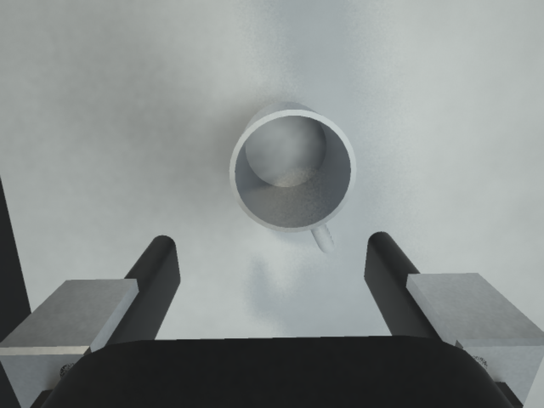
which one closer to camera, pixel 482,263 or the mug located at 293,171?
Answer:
mug located at 293,171
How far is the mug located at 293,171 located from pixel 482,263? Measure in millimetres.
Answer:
199
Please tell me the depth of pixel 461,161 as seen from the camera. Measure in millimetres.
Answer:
249
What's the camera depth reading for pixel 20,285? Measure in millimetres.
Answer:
1355
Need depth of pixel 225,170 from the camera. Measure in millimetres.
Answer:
250
